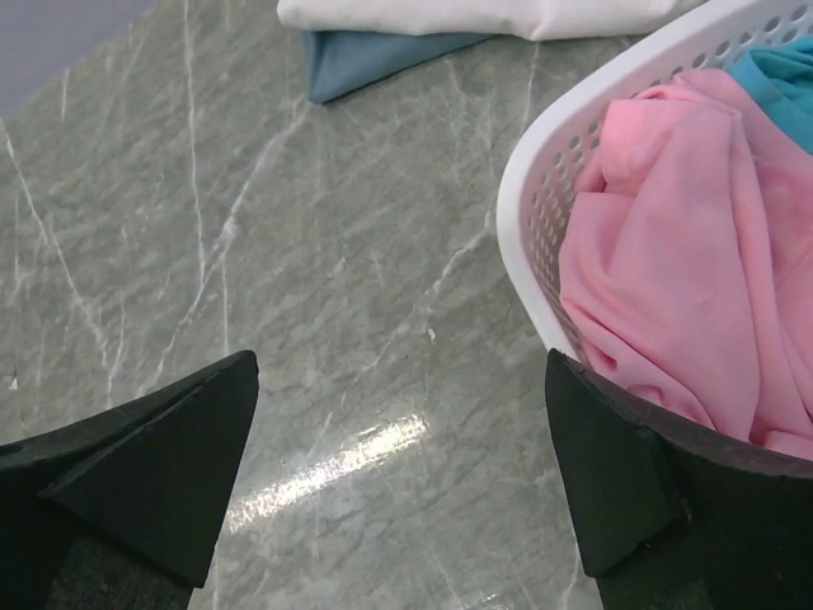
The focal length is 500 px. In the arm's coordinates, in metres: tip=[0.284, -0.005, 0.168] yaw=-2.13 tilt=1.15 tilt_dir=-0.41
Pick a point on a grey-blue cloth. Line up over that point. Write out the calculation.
Grey-blue cloth: pixel (346, 60)
Where the gripper would land: (496, 398)
Gap right in the picture ≈ -0.097 m
Gap up in the picture ≈ 0.244 m
Picture right, in the arm's axes = (cos(yaw), sin(yaw)) = (cos(-2.13), sin(-2.13)) = (-0.531, -0.848)
Picture up, in the arm's axes = (-sin(yaw), cos(yaw)) = (0.848, -0.531)
Move = gap right × picture right + gap up × picture up = -0.097 × (-0.531, -0.848) + 0.244 × (0.848, -0.531) = (0.258, -0.047) m
New position = tip + move = (0.284, -0.005) + (0.258, -0.047) = (0.542, -0.052) m
Distance to move = √(0.258² + (-0.047)²) = 0.262 m
Lined up before the move (within 0.02 m)? 0.262 ≥ 0.02, so no
